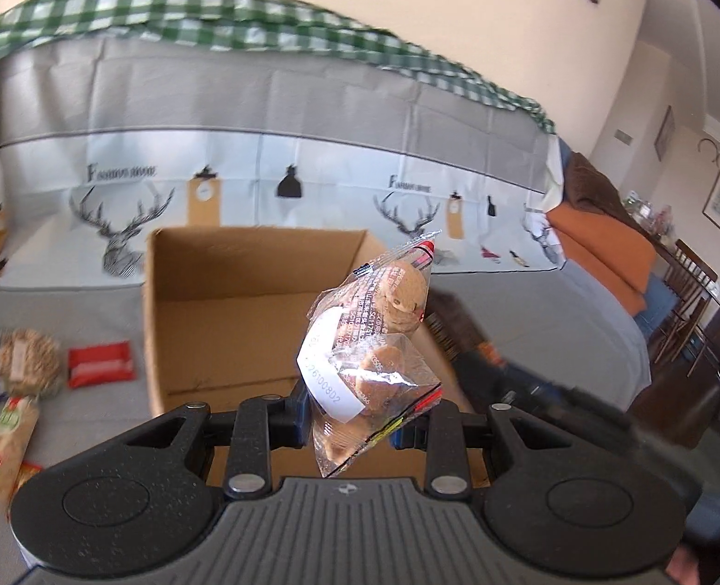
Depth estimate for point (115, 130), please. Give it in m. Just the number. 0.410
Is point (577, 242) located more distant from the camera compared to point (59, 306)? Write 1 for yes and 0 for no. 1
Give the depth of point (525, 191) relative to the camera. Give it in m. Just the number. 1.067
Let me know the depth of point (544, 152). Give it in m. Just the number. 1.074
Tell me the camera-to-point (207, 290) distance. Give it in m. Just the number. 0.394
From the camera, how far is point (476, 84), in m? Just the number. 0.776
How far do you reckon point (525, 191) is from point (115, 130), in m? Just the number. 1.174
